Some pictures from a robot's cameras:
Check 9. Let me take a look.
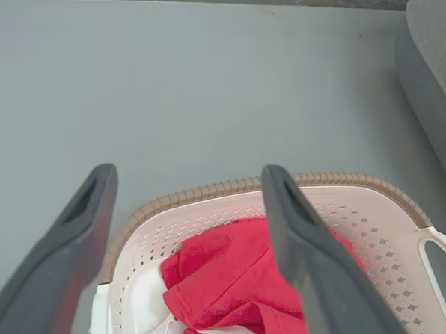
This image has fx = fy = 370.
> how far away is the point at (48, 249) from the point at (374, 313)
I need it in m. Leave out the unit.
0.064
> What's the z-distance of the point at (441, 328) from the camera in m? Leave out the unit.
0.329
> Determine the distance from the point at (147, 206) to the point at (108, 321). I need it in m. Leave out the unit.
0.079
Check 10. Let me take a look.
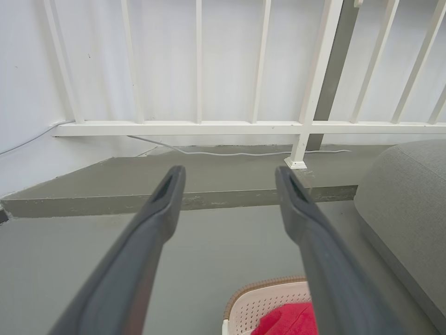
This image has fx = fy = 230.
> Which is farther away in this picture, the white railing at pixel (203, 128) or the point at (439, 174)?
white railing at pixel (203, 128)
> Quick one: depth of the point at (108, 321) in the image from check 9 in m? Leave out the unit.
0.224
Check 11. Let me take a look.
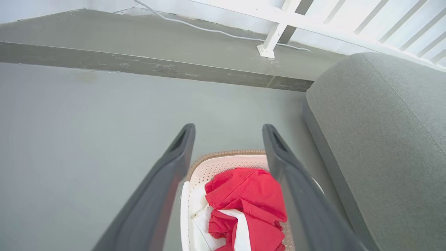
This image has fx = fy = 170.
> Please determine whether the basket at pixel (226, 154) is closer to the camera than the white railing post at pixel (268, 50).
Yes.
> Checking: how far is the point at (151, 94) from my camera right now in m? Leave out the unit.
0.573
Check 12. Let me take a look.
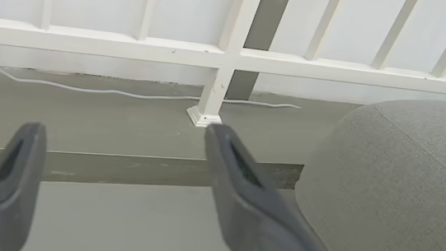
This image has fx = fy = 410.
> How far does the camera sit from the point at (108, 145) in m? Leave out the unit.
0.786
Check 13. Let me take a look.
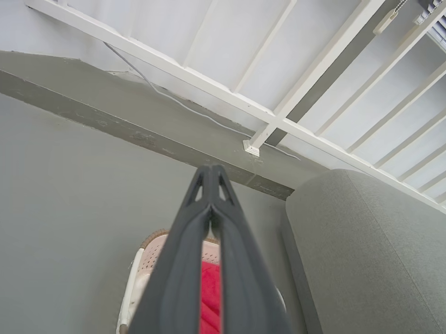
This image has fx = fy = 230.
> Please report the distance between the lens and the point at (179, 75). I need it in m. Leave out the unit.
0.722
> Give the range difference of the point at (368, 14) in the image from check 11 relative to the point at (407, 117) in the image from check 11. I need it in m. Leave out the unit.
0.378
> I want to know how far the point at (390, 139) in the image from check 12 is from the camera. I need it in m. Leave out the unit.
0.648
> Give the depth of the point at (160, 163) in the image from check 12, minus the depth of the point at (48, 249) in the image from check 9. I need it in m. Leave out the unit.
0.741
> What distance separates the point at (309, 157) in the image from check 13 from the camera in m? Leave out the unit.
1.270
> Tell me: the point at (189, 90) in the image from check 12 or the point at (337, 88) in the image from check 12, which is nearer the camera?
point at (189, 90) in the image from check 12
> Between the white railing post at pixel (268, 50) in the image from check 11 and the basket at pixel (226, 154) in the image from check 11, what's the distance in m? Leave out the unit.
0.580
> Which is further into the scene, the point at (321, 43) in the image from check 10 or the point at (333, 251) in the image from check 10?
point at (321, 43) in the image from check 10
